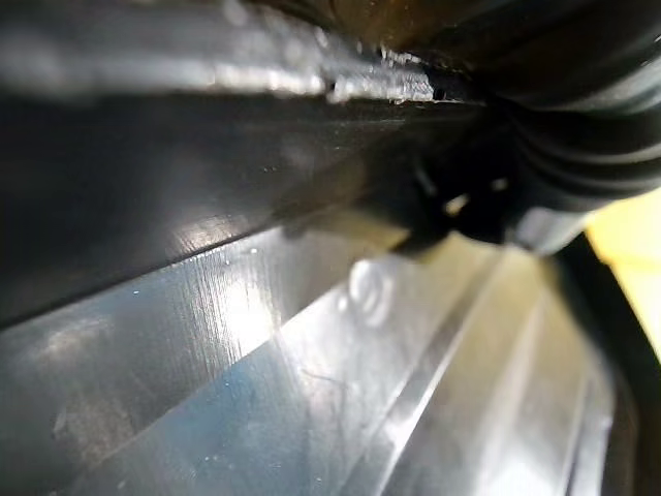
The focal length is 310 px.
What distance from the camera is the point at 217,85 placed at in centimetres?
8.1

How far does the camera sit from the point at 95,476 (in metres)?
0.11

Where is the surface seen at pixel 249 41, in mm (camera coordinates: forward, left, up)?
(79, 23, 55)

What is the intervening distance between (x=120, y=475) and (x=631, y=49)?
0.789 ft

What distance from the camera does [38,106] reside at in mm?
68

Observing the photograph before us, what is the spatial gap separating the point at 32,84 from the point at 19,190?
0.163ft

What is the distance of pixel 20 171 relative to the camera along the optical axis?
0.293 feet

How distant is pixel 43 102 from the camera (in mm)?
68

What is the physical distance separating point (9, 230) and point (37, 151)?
25mm

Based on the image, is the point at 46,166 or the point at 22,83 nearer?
the point at 22,83

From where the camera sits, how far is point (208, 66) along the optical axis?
0.08 m

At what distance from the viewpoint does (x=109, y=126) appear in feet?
0.29

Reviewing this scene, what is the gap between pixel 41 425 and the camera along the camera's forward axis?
4.41 inches

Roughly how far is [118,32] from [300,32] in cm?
4.3

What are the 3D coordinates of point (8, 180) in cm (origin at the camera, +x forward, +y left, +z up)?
(8.1, 8.7, 2.1)

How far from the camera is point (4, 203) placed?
7.9 cm

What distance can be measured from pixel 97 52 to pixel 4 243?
61 mm

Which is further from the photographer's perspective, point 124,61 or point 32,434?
point 32,434

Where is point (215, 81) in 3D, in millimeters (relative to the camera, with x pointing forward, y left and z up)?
(80, 32, 46)
